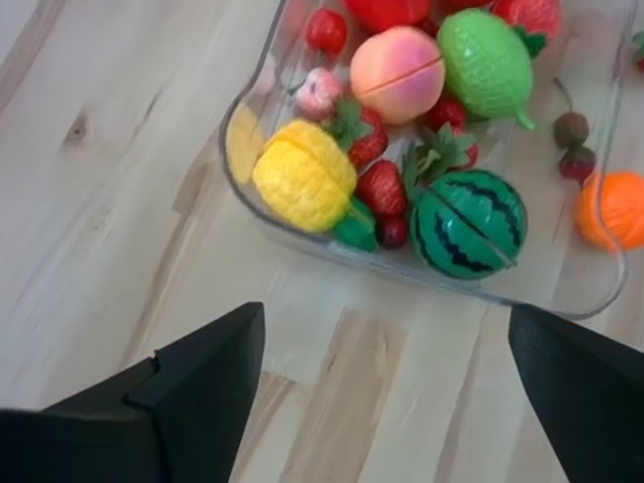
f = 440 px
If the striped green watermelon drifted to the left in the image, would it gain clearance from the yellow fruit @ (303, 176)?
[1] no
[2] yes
1
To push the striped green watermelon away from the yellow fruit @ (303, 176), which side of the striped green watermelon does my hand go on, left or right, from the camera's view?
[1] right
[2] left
2
